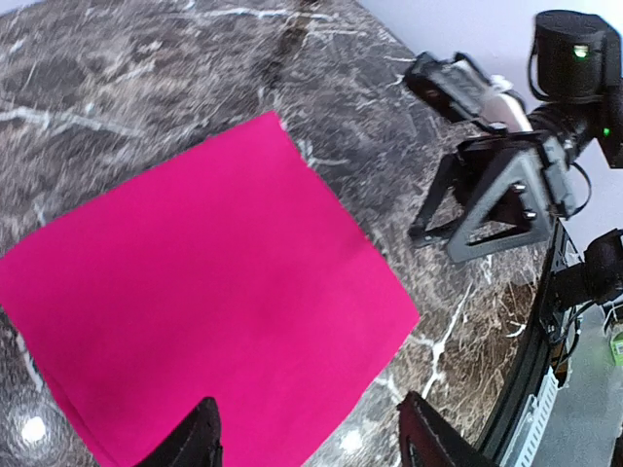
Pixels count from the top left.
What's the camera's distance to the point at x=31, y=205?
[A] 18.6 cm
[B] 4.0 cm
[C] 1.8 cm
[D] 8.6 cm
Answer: A
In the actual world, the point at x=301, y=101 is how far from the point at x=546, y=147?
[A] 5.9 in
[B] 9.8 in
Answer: B
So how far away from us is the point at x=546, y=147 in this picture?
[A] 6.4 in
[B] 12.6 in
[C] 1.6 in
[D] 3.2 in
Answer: A
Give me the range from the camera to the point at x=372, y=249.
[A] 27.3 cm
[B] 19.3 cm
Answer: A
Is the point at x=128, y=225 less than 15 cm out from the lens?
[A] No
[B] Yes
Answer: A
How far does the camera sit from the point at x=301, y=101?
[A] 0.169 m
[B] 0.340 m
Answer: B
